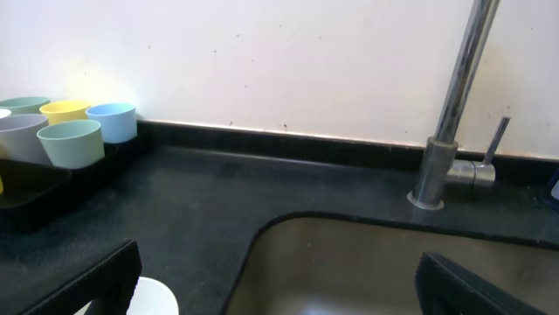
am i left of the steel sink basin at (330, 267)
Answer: yes
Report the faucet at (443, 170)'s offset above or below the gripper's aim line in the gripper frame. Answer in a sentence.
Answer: The TCP, moving up or down in the end effector's frame to center on the faucet at (443, 170), needs to go 5 inches down.
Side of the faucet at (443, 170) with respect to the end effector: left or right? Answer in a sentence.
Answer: Aligning the TCP with the faucet at (443, 170) requires a shift to the right.
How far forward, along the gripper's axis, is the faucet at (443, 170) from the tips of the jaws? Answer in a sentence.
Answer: The gripper's remaining advance to be level with the faucet at (443, 170) is 10 inches.
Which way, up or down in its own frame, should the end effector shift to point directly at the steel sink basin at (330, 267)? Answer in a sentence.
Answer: In the gripper's own frame, the vertical direction toward the steel sink basin at (330, 267) is down.
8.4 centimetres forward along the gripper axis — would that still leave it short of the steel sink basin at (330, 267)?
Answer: yes
